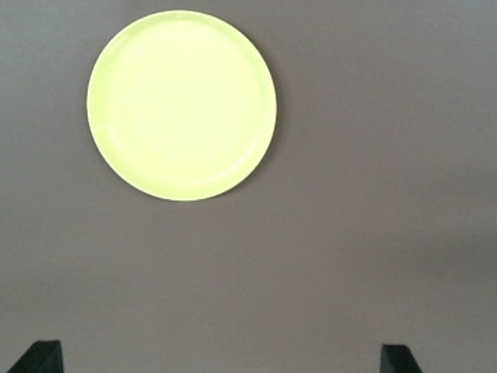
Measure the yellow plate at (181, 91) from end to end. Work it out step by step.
Actual size ~ 18.5 cm
Edge pixels: (87, 105), (276, 105)
Size in the image = 276 - 87 = 189 px
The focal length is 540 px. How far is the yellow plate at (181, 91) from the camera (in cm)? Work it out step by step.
Distance from the camera = focal length * actual size / size in the image = 540 * 18.5 / 189 = 52.9 cm
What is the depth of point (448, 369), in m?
0.578
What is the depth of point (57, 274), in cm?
57.3
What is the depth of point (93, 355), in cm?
58.9
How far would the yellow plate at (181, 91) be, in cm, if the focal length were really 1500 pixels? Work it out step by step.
Distance from the camera = focal length * actual size / size in the image = 1500 * 18.5 / 189 = 146.8 cm
